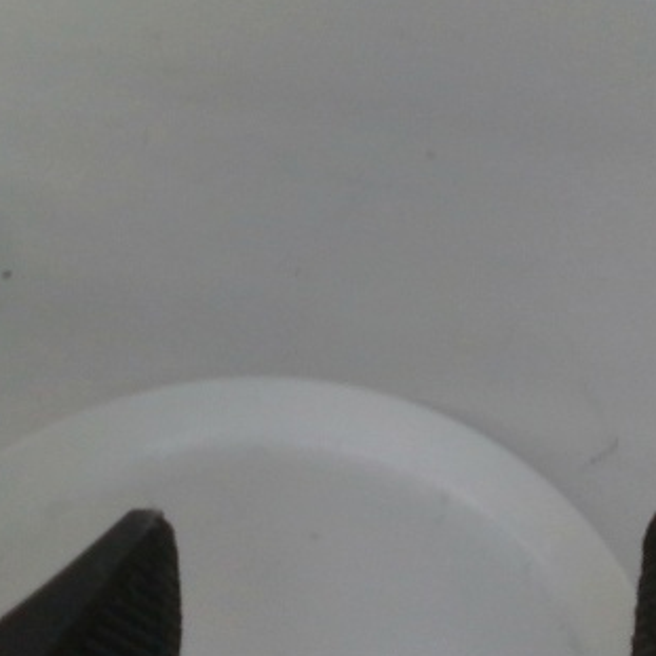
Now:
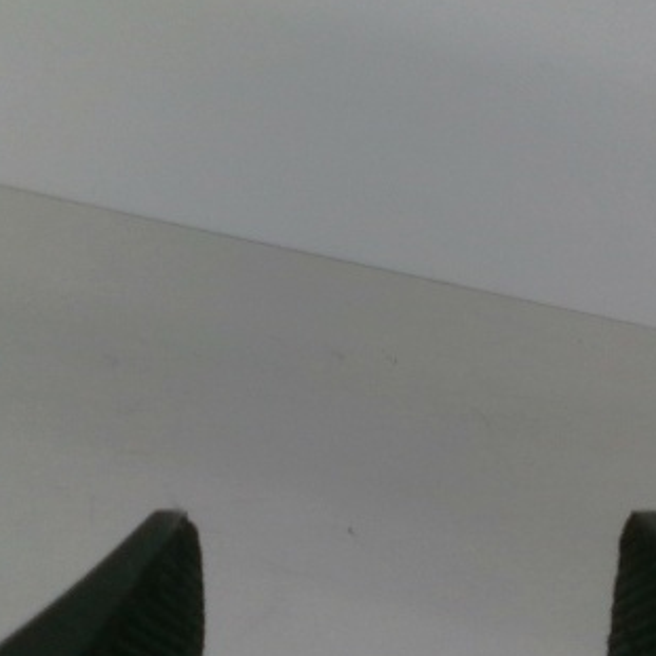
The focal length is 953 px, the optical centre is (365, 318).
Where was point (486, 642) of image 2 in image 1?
[598, 232]
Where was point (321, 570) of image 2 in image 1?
[403, 180]
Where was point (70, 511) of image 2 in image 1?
[117, 134]
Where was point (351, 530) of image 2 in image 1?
[432, 152]
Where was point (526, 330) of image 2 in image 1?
[602, 13]
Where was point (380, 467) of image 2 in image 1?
[457, 108]
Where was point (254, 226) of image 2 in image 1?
out of view
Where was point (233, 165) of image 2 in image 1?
out of view
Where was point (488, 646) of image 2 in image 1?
[601, 234]
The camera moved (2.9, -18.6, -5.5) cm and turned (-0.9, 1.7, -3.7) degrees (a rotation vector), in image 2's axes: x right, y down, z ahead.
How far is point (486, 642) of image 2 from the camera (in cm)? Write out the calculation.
Match in image 1: (598, 232)
Lens distortion: small
With the camera's turn undone = (598, 232) rotated by (0.9, -1.7, 3.7) degrees = (574, 232)
Parallax in y = 232 − 642 = -410 px
Pixels from centre = 232 − 318 = -86 px
Depth = (focal length × move down − pixels from centre × move ahead) ÷ parallax = (953 × (-18.6) − (-86) × (-5.5)) ÷ (-410) = (-17725.8 − 473) ÷ (-410) = -18198.8 ÷ (-410) = 44.4 cm
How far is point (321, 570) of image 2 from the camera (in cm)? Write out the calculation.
Match in image 1: (403, 180)
Lens distortion: small
With the camera's turn undone = (403, 180) rotated by (0.9, -1.7, 3.7) degrees = (384, 167)
Parallax in y = 167 − 570 = -403 px
Pixels from centre = 167 − 318 = -151 px
Depth = (focal length × move down − pixels from centre × move ahead) ÷ parallax = (953 × (-18.6) − (-151) × (-5.5)) ÷ (-403) = (-17725.8 − 830.5) ÷ (-403) = -18556.3 ÷ (-403) = 46.0 cm
